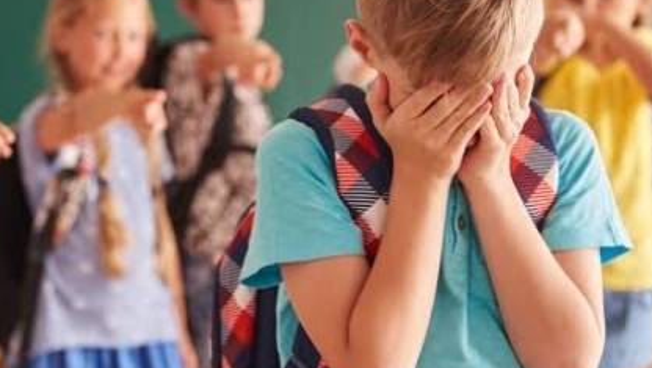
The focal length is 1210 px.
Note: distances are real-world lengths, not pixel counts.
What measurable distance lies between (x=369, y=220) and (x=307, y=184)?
0.07 m

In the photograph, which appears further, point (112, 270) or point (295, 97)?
point (295, 97)

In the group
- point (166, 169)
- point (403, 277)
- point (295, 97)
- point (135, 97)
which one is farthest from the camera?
point (295, 97)

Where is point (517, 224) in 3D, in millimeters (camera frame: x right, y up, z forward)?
(170, -36, 1092)

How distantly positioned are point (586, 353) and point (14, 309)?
1.51 metres

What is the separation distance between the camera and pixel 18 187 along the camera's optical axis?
2.38m

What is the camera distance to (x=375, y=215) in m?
1.11

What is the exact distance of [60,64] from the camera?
2509mm

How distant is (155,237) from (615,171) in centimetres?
95

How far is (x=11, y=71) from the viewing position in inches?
154

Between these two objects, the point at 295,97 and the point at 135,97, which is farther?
the point at 295,97

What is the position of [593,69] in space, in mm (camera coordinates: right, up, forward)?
(580, 250, 2679)

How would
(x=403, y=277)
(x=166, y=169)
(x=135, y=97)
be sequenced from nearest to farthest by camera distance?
(x=403, y=277), (x=135, y=97), (x=166, y=169)

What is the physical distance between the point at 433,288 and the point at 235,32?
5.69ft

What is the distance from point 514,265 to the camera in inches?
42.9

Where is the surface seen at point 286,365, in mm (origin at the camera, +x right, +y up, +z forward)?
(-39, -177, 1185)

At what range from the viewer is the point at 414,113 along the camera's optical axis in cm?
107

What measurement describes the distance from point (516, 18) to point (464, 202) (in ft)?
0.59

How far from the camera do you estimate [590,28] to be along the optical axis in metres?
2.53

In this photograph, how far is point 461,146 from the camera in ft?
3.50

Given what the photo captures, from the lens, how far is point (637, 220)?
2531 mm

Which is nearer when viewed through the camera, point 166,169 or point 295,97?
point 166,169

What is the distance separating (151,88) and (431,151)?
1.65 meters
